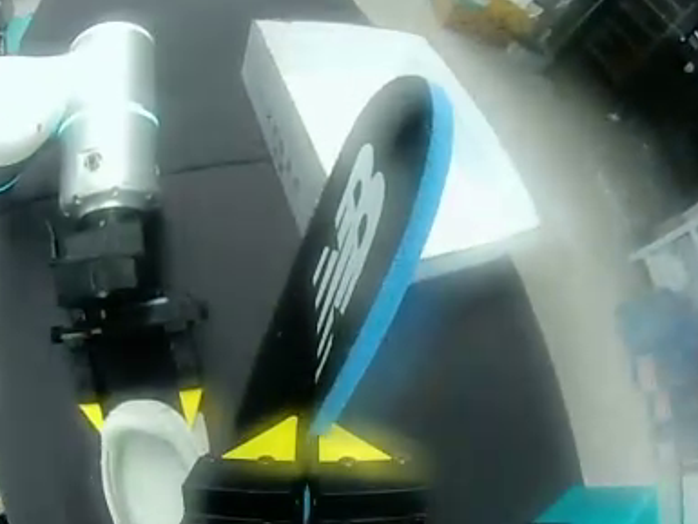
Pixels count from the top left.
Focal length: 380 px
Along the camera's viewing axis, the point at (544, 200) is 198.9cm out.
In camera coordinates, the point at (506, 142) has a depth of 207.4cm.
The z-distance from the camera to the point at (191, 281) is 37.1cm.
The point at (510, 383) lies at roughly 46.1cm from the camera.
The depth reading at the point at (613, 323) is 184.0cm.
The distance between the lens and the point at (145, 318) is 27.5cm.
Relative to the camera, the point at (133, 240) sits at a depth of 25.8cm.
